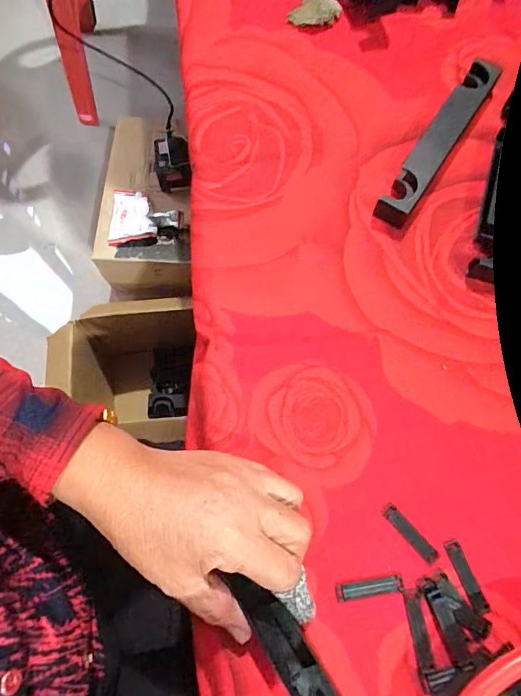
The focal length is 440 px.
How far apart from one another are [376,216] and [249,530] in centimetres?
29.8

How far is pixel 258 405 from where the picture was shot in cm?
34.3

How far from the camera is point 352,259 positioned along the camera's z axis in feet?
1.308

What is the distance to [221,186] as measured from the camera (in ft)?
1.409

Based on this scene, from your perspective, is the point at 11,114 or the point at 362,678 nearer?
the point at 362,678

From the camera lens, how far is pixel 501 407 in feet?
1.131

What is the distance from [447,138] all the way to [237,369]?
0.291m

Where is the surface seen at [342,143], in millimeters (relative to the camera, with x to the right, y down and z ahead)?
(82, -203, 440)

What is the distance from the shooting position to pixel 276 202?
1.381 feet

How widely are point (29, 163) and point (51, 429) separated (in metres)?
1.186

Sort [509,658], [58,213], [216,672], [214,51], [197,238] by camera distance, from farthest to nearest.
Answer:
[58,213] → [214,51] → [197,238] → [216,672] → [509,658]

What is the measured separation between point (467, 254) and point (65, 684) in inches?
17.47

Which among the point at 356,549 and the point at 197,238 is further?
the point at 197,238

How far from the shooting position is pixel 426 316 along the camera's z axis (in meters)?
0.375

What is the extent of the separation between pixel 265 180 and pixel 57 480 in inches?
12.51

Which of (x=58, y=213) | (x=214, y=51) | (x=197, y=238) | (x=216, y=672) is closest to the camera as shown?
(x=216, y=672)

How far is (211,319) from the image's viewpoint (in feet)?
1.237

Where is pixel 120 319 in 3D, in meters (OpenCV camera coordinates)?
(-0.230, -0.047, 0.730)

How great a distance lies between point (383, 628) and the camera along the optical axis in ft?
0.953

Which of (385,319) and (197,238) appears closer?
(385,319)

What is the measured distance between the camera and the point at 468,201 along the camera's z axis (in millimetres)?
417

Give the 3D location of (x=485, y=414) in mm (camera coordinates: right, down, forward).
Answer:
(173, 51, 342)

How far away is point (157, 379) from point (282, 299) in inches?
20.32
